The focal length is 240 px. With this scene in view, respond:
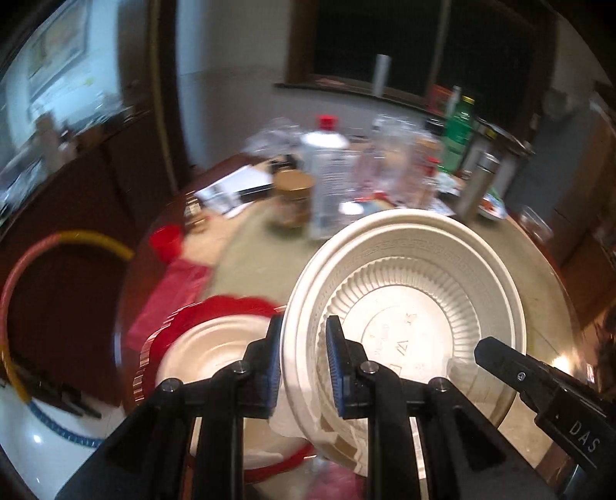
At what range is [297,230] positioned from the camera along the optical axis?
453mm

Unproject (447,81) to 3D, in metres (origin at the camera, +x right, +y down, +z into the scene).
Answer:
(0.937, -1.185, 1.018)

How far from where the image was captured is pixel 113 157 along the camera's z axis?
76.5 cm

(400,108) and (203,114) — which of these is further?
(203,114)

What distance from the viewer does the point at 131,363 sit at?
0.821 ft

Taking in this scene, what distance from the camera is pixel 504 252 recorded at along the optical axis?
48.6cm

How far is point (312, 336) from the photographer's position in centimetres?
10.8

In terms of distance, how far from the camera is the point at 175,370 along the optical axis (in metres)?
0.179

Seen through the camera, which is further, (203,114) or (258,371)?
(203,114)

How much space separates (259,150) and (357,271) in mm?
597

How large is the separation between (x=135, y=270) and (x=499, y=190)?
5.655 feet

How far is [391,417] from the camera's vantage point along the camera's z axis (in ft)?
0.171

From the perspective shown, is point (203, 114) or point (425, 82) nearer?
point (425, 82)

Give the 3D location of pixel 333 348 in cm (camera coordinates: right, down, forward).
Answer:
(1.1, 3.5, 9.1)

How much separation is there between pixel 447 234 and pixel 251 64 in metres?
1.628

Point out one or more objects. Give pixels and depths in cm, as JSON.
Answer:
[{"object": "red scalloped tray", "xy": [231, 304], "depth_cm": 25.5}, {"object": "white dish", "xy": [208, 354], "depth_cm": 21.0}]

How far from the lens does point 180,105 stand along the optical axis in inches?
45.34
